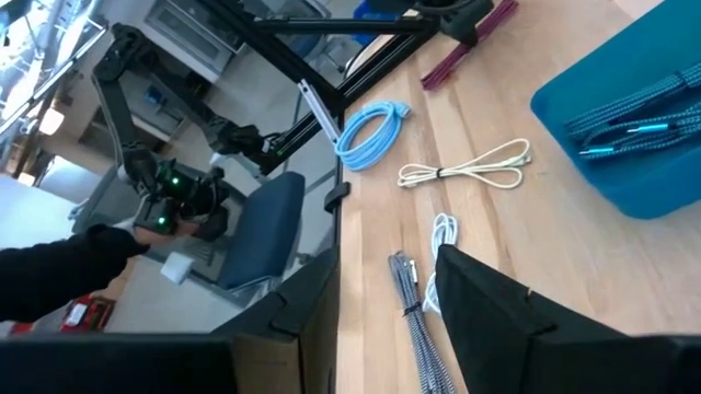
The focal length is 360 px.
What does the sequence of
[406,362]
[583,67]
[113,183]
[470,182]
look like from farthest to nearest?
[113,183] → [470,182] → [406,362] → [583,67]

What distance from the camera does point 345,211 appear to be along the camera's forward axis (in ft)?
1.83

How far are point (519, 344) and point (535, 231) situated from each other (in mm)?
292

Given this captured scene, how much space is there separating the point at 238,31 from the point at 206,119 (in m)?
0.22

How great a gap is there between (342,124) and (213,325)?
226.4 cm

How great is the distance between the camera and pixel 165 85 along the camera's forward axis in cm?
70.0

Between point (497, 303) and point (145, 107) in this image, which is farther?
point (145, 107)

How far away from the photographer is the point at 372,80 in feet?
2.28

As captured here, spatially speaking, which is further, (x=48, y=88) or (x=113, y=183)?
(x=48, y=88)

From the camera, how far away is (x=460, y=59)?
0.53 m

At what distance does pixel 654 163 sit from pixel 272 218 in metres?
1.34

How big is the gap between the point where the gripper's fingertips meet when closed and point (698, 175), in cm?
23.8

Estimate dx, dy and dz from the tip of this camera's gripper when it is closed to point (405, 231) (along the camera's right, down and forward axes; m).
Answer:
(0.057, 0.021, 0.332)

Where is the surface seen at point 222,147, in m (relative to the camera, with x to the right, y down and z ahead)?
(-0.288, -0.119, 0.793)

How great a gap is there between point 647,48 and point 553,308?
0.33 m

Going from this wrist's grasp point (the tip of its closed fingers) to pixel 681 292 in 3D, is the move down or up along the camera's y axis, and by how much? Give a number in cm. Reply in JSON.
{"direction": "down", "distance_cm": 4.2}

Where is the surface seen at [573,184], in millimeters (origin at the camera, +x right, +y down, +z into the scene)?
(199, -14, 314)

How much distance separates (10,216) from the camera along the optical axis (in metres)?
4.24

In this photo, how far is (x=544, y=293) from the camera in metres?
0.29

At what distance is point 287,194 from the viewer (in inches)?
59.64

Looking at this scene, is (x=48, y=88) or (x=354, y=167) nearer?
(x=354, y=167)

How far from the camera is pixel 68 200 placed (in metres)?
4.62

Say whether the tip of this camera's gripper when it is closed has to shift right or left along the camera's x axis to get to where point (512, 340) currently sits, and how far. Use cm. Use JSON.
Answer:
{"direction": "right", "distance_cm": 1.9}

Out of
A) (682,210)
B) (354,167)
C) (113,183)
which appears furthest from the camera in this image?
(113,183)

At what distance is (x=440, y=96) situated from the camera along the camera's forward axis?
522 millimetres

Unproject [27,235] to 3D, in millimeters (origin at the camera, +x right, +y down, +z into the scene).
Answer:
(-3958, 438, 4288)

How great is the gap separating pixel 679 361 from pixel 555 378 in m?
0.02
